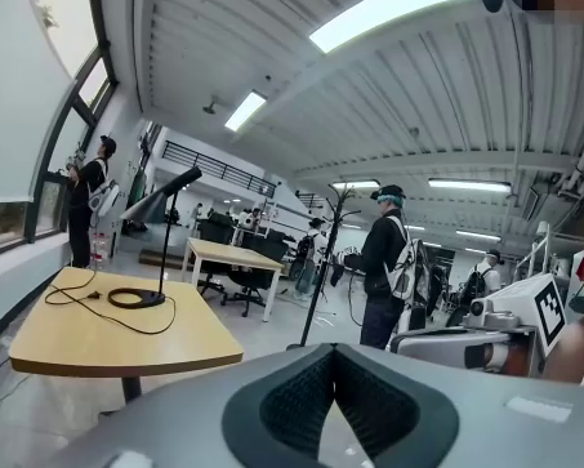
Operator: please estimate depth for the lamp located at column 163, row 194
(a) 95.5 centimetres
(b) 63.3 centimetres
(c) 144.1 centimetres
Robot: (b) 63.3 centimetres
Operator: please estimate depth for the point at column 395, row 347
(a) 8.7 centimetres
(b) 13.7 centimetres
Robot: (b) 13.7 centimetres
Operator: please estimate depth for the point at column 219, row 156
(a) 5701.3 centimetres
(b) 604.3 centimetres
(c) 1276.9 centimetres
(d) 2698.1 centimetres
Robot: (b) 604.3 centimetres
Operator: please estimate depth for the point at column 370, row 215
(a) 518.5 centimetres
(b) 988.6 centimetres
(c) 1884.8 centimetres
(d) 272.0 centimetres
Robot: (a) 518.5 centimetres
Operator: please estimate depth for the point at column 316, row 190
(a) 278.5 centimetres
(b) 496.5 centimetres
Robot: (b) 496.5 centimetres
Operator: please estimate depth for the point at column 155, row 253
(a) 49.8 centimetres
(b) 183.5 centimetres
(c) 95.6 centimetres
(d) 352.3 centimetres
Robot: (d) 352.3 centimetres
